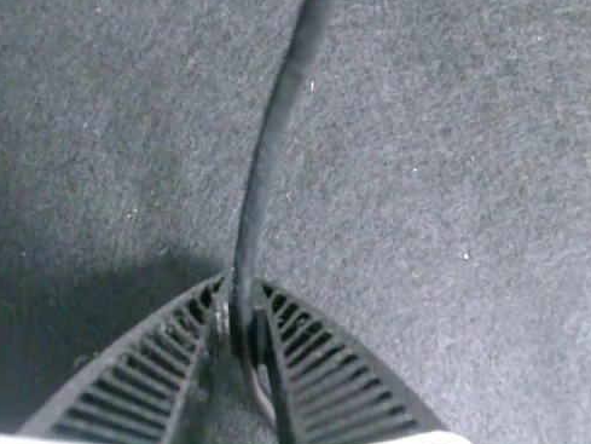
Does the camera see the spot at pixel 224,242 at a greater distance than the spot at pixel 219,280? Return a boolean.
true
The spot at pixel 146,388 or the spot at pixel 61,138, farther from camera?
The spot at pixel 61,138 sits farther back.
Along the viewing direction, how far away is the spot at pixel 148,222?
14.7 centimetres.
For this image, determine the depth of the spot at pixel 110,195.
It's about 14.8 centimetres away.
If I'm looking through this camera, how far away is the spot at pixel 163,182?
That's 14.9 centimetres.
